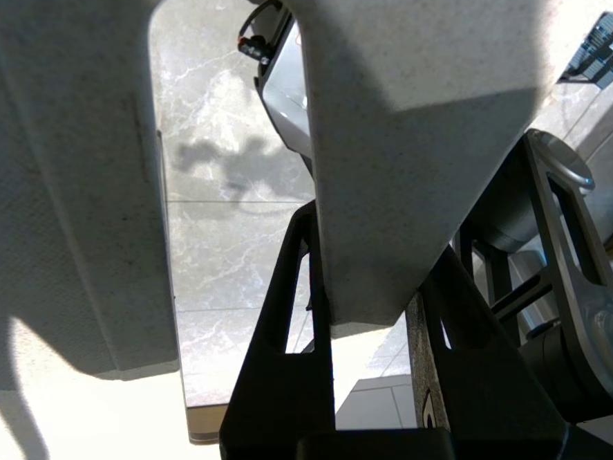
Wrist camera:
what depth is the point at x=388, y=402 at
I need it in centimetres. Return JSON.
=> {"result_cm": 231.1}
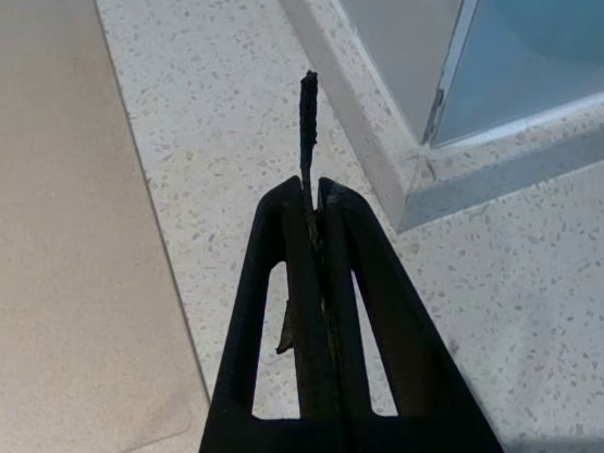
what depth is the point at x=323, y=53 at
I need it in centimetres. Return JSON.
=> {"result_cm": 38.5}
